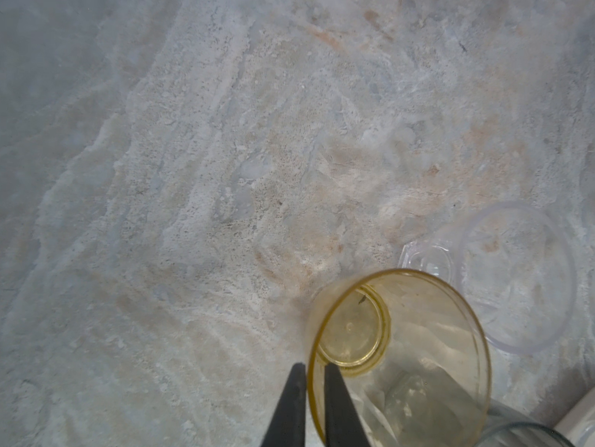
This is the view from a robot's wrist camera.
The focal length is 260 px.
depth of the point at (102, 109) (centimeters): 17.6
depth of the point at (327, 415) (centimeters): 6.8
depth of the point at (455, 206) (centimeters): 18.9
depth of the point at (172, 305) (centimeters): 16.4
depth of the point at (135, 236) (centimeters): 16.8
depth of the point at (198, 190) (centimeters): 17.5
